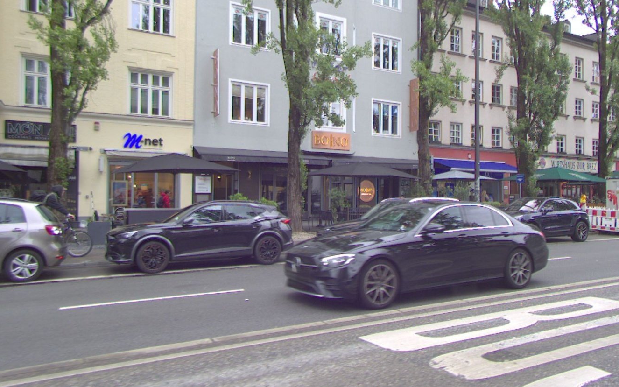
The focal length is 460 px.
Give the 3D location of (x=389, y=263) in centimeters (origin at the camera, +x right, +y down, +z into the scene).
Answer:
(113, 96, 650)

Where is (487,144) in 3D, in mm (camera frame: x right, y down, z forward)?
(12251, -3245, 31489)

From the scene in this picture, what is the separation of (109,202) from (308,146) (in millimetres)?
10033

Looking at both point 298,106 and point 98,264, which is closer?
point 98,264

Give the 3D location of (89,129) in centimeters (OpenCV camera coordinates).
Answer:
(-941, -264, 1979)

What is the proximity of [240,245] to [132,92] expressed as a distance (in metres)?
13.3

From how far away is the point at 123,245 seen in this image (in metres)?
9.84

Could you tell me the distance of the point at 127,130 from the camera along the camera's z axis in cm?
2051

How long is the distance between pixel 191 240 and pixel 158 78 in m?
13.4

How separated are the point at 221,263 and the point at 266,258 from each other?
1116mm

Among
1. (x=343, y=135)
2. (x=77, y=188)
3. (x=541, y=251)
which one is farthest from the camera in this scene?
(x=343, y=135)

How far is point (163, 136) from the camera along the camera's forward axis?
2125 cm

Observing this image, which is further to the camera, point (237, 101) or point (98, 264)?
point (237, 101)

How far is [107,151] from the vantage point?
2012 centimetres

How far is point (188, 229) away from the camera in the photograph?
10365mm

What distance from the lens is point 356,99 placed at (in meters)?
26.4

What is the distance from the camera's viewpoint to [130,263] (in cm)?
1060

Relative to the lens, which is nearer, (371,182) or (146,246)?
(146,246)

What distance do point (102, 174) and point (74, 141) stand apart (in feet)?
5.52

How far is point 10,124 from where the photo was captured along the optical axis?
60.2 ft

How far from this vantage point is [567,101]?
118ft

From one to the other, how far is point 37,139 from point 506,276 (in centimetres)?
1842

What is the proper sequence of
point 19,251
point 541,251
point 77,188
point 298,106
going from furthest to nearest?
point 77,188 → point 298,106 → point 19,251 → point 541,251
